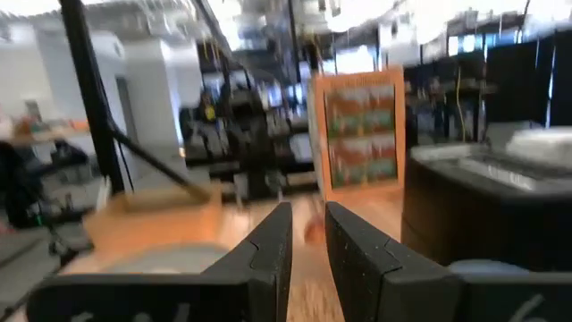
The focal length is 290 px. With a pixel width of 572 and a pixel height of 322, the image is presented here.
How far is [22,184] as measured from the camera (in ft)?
2.298

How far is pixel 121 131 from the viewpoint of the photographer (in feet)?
2.350

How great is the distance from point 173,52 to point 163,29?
14.29 inches

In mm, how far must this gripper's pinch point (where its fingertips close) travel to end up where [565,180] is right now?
331

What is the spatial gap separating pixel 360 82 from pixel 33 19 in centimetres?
471.4

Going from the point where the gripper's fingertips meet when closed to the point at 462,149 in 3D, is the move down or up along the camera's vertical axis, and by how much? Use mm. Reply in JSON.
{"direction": "up", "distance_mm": 38}

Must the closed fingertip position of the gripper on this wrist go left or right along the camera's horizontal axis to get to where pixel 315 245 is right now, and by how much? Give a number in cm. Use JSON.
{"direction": "right", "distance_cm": 3.2}

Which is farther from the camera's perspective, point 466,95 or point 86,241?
point 466,95

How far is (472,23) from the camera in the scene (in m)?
4.149

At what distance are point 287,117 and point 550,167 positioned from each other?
0.430 meters

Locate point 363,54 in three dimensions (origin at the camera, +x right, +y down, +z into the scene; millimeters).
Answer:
(1271, -1733, 4637)

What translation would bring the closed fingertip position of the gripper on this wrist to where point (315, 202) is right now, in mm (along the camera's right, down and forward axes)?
(69, 81, 614)

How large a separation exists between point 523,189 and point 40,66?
4950 millimetres

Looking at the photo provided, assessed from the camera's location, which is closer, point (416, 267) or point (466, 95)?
point (416, 267)

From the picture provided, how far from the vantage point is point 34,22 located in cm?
361.2

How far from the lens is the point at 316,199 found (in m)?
0.743

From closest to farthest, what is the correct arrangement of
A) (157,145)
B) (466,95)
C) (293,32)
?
(293,32) → (466,95) → (157,145)

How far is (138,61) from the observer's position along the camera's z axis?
4697mm

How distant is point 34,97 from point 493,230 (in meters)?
4.916

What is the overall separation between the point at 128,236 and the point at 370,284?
61.8cm

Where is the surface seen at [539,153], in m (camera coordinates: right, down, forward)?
(1.931, -0.069, 2.173)

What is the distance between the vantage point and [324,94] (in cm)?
65.7

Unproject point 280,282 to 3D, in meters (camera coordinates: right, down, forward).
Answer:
(-0.001, 0.029, 0.070)

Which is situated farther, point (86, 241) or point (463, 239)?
point (86, 241)

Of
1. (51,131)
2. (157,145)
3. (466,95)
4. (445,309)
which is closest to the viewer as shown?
(445,309)

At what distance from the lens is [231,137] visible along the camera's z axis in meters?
0.584

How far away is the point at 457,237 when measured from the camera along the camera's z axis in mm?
327
